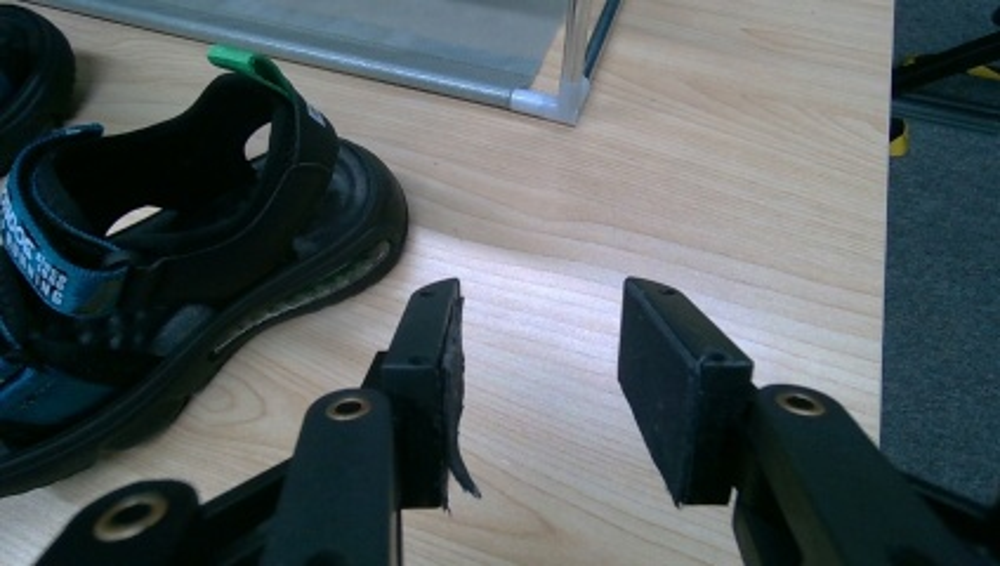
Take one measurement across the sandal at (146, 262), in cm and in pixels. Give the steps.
True size ≈ 9.4 cm
Edges: (56, 132), (219, 367)
Size in the image = √((219 - 56)² + (367 - 132)²) = 286 px
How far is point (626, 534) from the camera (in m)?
0.173
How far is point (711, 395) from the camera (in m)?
0.072
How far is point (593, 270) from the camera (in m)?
0.223
